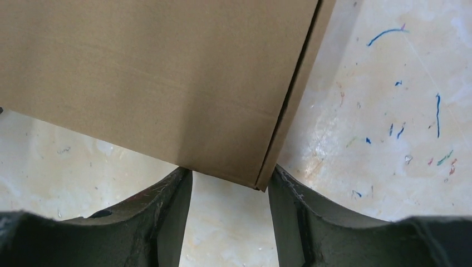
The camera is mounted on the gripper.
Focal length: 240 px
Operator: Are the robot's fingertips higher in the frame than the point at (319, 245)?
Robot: Yes
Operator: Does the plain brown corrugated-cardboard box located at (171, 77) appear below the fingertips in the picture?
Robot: No
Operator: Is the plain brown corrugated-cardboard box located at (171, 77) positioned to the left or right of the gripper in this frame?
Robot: Left
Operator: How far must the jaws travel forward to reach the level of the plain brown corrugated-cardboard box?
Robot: 0.7 in
